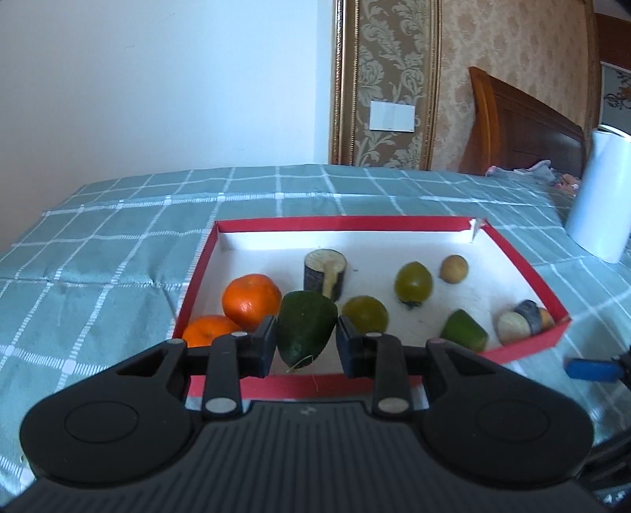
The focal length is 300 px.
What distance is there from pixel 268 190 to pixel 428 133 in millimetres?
698

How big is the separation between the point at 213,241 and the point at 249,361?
7.99 inches

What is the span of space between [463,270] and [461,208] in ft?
0.749

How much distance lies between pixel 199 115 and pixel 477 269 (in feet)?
2.412

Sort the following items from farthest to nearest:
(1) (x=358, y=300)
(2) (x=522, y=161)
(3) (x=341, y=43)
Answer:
(2) (x=522, y=161) > (3) (x=341, y=43) > (1) (x=358, y=300)

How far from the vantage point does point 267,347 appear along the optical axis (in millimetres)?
108

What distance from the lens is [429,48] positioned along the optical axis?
28.64 inches

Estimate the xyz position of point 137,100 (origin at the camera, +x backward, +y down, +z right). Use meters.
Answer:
(-0.603, -0.393, -0.447)

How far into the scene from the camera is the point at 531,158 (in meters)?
1.087

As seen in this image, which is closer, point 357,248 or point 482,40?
point 357,248

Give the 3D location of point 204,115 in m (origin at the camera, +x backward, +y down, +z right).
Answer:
(-0.697, -0.362, -0.276)

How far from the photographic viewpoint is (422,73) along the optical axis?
76.6cm

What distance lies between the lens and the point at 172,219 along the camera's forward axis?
0.372 metres

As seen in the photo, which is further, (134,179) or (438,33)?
(438,33)

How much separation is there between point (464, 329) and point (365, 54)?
2.551ft

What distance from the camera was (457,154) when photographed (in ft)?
3.419

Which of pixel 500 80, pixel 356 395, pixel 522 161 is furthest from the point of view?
pixel 522 161

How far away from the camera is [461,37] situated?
78.8cm

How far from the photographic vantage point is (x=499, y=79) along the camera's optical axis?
0.909 m

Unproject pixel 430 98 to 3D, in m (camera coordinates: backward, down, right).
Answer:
(-0.822, -0.503, 0.409)

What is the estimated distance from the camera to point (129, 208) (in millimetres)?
405

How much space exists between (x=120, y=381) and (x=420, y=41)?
1.031 meters
